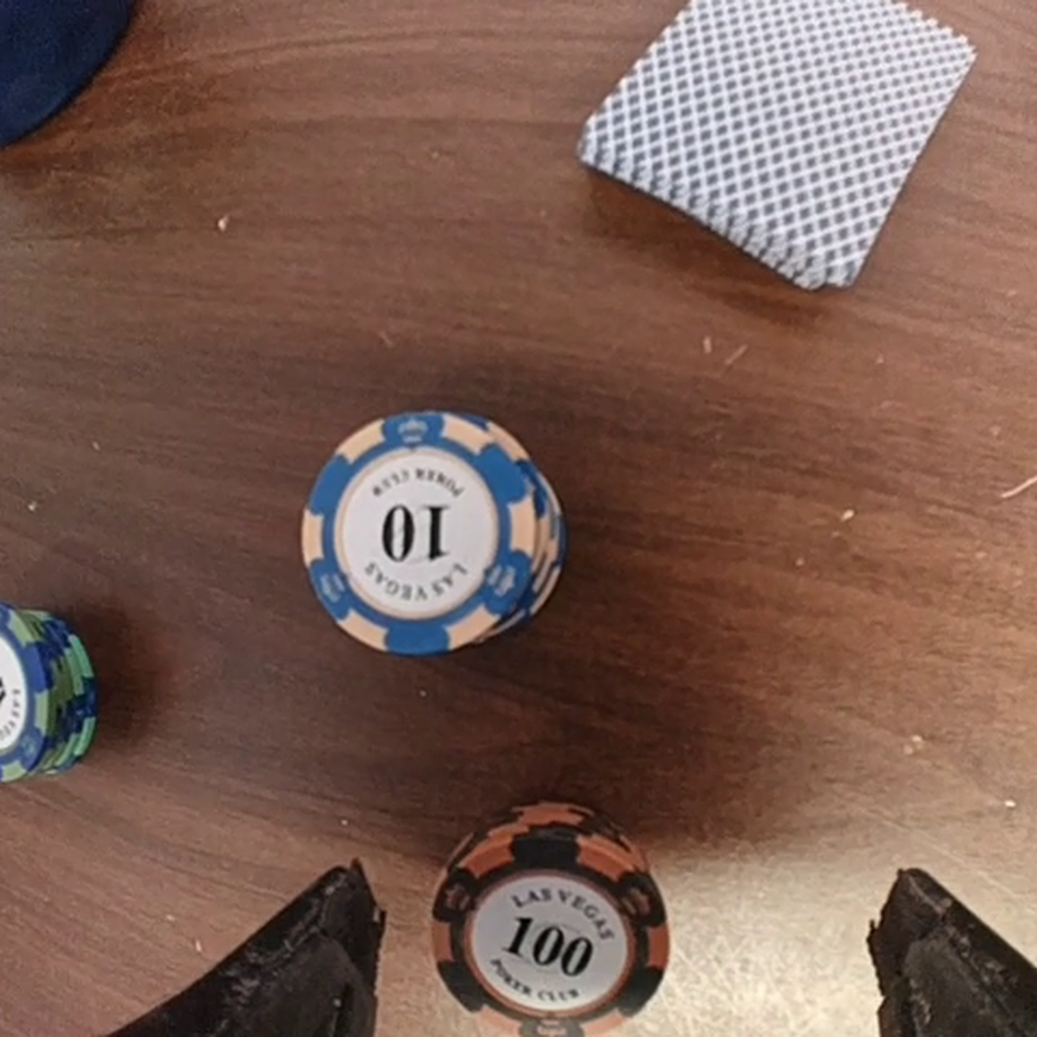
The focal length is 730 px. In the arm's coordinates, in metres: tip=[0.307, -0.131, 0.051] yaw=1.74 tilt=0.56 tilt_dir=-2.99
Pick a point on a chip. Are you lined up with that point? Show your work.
Chip: at (547, 919)
Where the gripper would land: (623, 884)
Offset right in the picture ~ -0.012 m
Offset up in the picture ~ -0.007 m
Picture right, in the arm's axes = (cos(yaw), sin(yaw)) = (cos(1.74), sin(1.74)) = (-0.168, 0.986)
Picture up, in the arm's axes = (-sin(yaw), cos(yaw)) = (-0.986, -0.168)
Move = offset right * picture right + offset up * picture up = -0.012 * (-0.168, 0.986) + (-0.007) * (-0.986, -0.168) = (0.009, -0.011) m
Goal = tip + move = (0.307, -0.131) + (0.009, -0.011) = (0.316, -0.142) m
Distance to move = sqrt(0.009**2 + (-0.011)**2) = 0.014 m
Lined up (within 0.02 m)? 0.014 < 0.02, so yes
